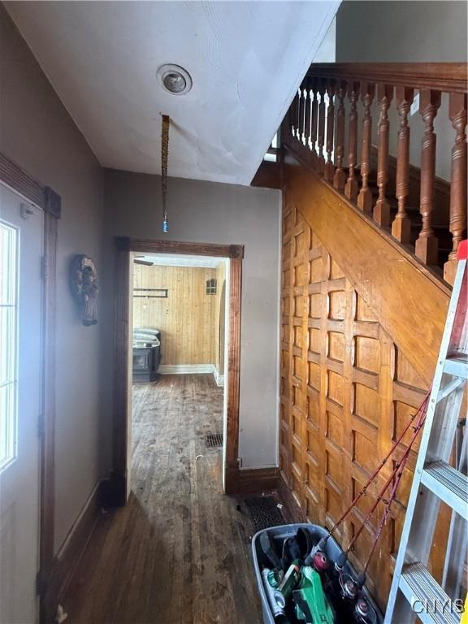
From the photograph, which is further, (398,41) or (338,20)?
(338,20)

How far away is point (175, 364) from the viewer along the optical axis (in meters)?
6.35

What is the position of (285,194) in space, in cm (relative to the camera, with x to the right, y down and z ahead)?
(43, -99, 217)

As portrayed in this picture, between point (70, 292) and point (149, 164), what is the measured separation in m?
1.13

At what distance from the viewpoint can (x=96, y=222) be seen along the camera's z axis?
1.91m

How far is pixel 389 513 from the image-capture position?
1031 mm

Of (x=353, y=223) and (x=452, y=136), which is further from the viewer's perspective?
(x=452, y=136)

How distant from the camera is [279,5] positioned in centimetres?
87

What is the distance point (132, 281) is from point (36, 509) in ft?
4.91

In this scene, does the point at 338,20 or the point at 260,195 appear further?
the point at 338,20

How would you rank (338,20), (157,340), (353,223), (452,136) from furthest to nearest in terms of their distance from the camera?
(157,340) > (338,20) > (452,136) > (353,223)

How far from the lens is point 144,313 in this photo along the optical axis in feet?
20.8

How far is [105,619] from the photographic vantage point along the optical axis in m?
1.30

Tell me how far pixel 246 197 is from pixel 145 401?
3686 millimetres

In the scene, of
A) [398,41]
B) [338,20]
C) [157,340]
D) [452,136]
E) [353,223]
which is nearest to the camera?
[353,223]

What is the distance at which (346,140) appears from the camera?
89.0 inches

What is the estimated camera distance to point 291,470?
1.98 m

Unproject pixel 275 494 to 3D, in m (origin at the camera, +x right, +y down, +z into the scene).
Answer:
(0.36, 1.56, 2.21)

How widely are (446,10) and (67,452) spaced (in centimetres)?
351

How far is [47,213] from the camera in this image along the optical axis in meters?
1.24

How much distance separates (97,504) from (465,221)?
2.74 meters

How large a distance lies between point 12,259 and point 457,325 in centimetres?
158

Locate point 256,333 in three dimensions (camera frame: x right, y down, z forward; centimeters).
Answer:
(20, 19, 225)
